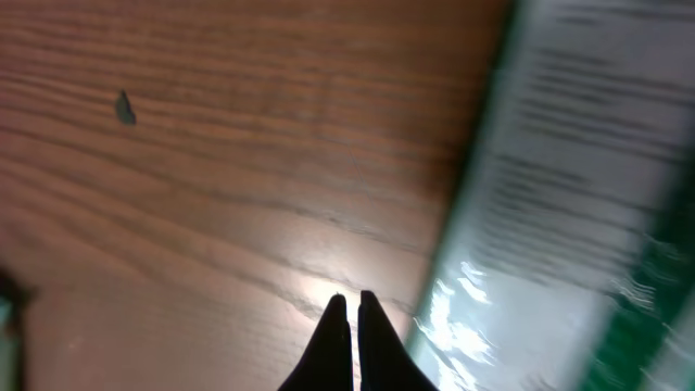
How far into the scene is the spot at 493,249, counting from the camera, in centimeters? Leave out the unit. 13.0
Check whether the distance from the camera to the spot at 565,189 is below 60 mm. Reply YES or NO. NO
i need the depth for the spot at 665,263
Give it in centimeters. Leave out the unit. 11.6
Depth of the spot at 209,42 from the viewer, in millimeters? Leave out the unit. 145
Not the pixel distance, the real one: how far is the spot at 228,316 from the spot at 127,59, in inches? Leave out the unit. 5.0
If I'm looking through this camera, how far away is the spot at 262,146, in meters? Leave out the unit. 0.147
